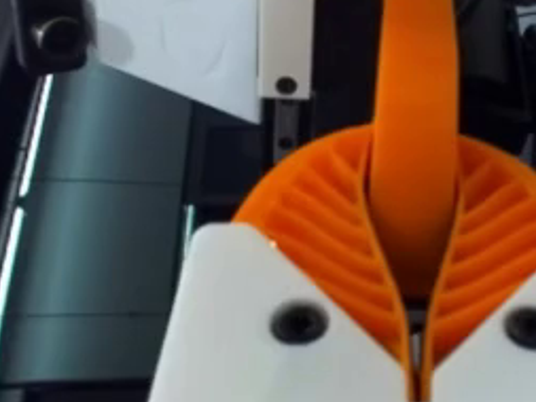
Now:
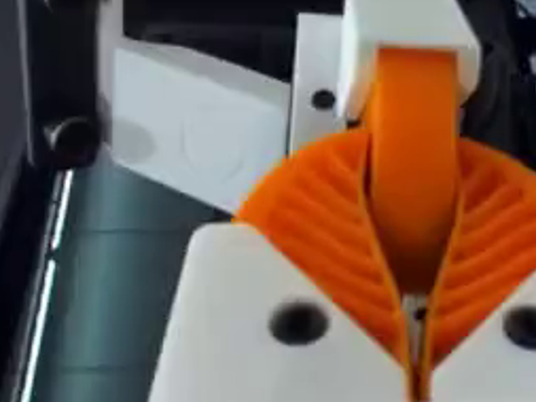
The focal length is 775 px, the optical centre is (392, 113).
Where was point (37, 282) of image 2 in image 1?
[3, 229]
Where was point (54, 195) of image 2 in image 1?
[23, 141]
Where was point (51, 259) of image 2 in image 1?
[19, 206]
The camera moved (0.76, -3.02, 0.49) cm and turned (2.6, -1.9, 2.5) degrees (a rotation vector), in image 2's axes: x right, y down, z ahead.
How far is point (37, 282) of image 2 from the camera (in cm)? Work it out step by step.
Match in image 1: (3, 229)
Lens distortion: small
Without the rotation = (3, 229) rotated by (-2.6, 1.9, -2.5) degrees = (38, 279)
Shift in y = 279 - 282 = -3 px, too small to triangulate
Estimated depth ≈ 300.2 cm
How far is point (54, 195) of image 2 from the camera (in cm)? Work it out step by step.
Match in image 1: (23, 141)
Lens distortion: small
Without the rotation = (23, 141) rotated by (-2.6, 1.9, -2.5) degrees = (55, 191)
Shift in y = 191 - 195 = -4 px, too small to triangulate
Estimated depth ≈ 327.6 cm
